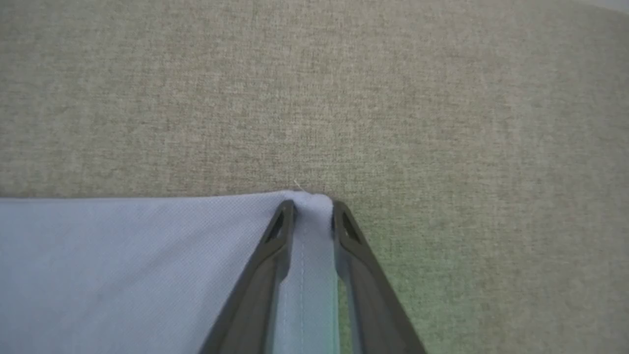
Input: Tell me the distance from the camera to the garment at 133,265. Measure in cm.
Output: 8.9 cm.
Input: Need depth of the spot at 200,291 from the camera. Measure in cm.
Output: 8.9 cm.
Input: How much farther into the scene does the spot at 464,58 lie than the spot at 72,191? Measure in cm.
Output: 2.7 cm.
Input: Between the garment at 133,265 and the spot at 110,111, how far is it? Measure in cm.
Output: 6.4 cm.
